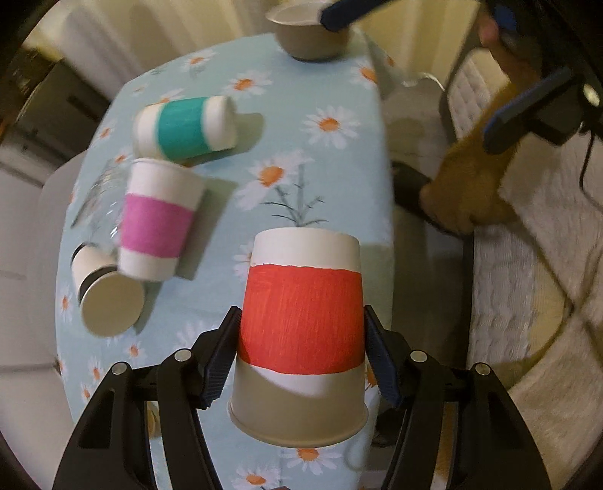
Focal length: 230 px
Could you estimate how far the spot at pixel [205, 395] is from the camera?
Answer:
roughly 6.2 cm
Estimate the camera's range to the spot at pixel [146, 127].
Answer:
roughly 15.1 cm
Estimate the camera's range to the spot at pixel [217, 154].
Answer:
roughly 20.9 cm
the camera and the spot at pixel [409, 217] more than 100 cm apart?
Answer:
nope
